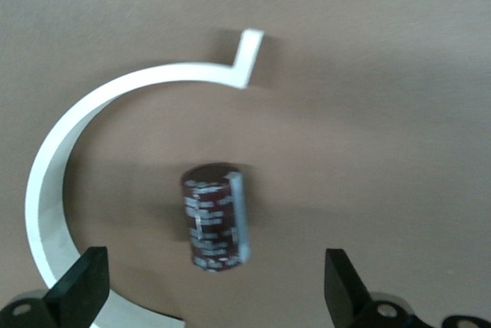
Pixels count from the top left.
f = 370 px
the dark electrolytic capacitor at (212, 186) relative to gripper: left by 0.2 cm, up by 3.5 cm and forward by 0.9 cm
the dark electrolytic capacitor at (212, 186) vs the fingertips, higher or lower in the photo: higher
